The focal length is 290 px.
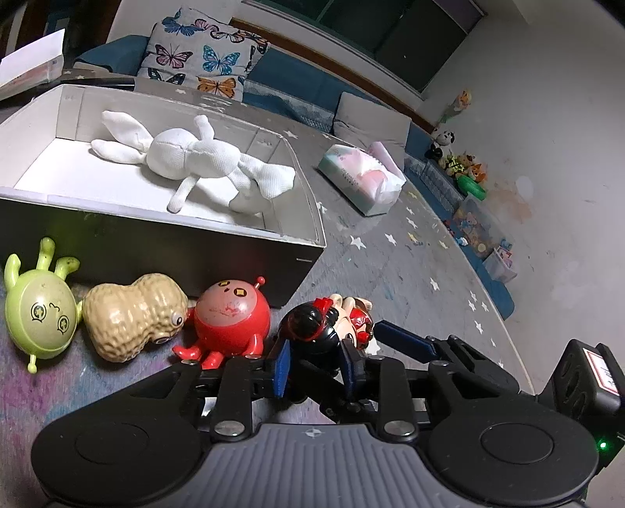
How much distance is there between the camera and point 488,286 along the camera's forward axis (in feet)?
4.997

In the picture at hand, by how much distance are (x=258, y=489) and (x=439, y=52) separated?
3.406 metres

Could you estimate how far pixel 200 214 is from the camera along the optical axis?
251mm

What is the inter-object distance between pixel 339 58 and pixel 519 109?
1.557m

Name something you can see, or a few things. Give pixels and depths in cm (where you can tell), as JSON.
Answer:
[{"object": "grey box", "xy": [242, 250], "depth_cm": 17.2}, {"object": "peanut toy", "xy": [133, 313], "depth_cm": 13.4}, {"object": "white plush rabbit", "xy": [195, 156], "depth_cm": 22.8}, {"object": "butterfly cushion", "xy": [203, 55], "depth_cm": 109.3}, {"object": "tissue pack", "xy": [363, 176], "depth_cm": 41.0}, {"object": "green alien toy", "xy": [39, 309]}]

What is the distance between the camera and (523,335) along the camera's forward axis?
1577 mm

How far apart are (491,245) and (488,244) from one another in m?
0.023

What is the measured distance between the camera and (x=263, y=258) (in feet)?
0.602

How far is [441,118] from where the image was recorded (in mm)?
2311

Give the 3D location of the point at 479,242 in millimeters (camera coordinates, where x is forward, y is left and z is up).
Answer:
(1691, -1085, 217)

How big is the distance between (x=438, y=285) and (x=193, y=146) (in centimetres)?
38.2

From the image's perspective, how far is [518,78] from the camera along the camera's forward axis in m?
1.553

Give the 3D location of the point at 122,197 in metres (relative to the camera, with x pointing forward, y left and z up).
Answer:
(0.213, 0.172, 0.070)

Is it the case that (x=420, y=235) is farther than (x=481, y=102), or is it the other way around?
(x=481, y=102)

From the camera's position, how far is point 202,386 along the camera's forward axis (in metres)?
0.087

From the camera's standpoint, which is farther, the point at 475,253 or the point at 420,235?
the point at 475,253

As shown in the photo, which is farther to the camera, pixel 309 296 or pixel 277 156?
pixel 277 156

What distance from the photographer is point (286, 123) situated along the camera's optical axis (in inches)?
21.64
